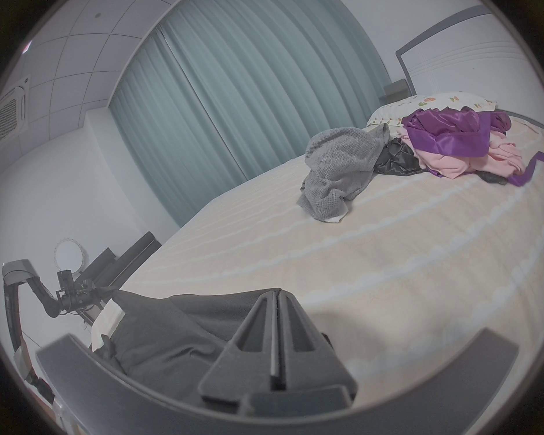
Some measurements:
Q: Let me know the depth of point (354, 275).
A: 14.2 centimeters
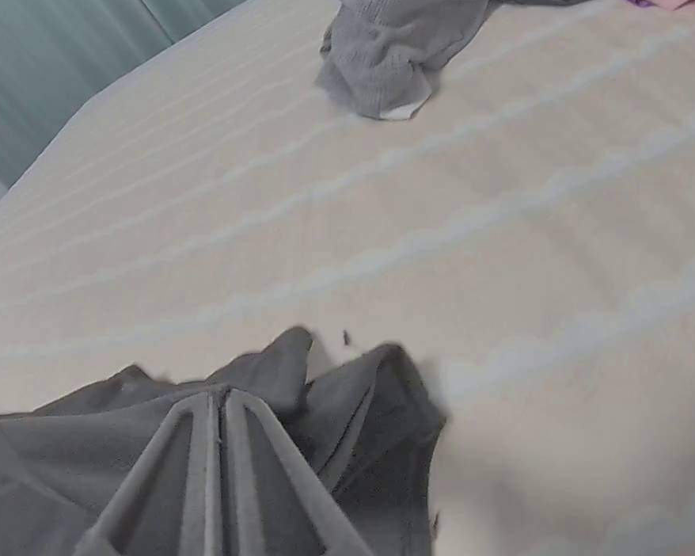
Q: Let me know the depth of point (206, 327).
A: 24.9 centimeters
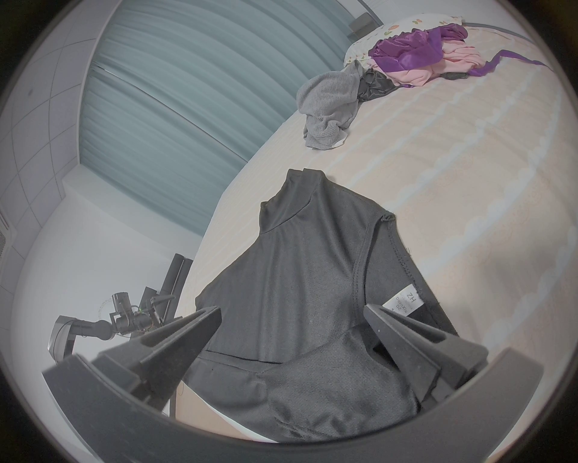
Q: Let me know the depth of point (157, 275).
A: 175.3 centimeters
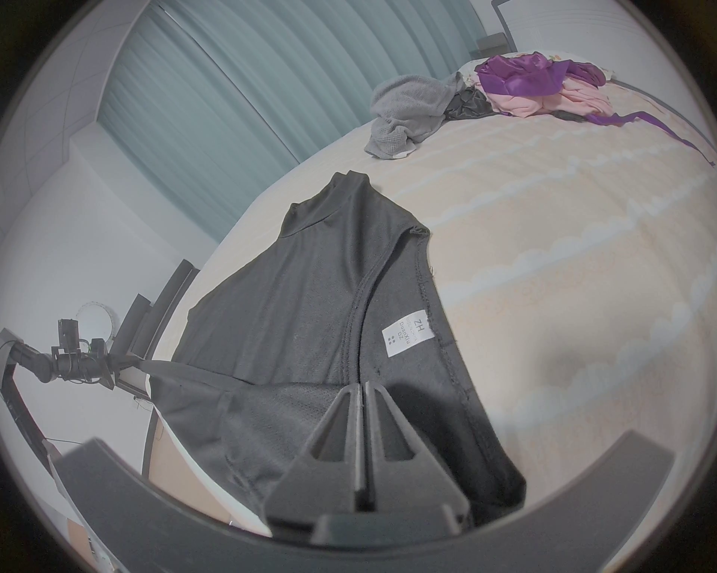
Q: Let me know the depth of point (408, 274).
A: 13.9 centimeters
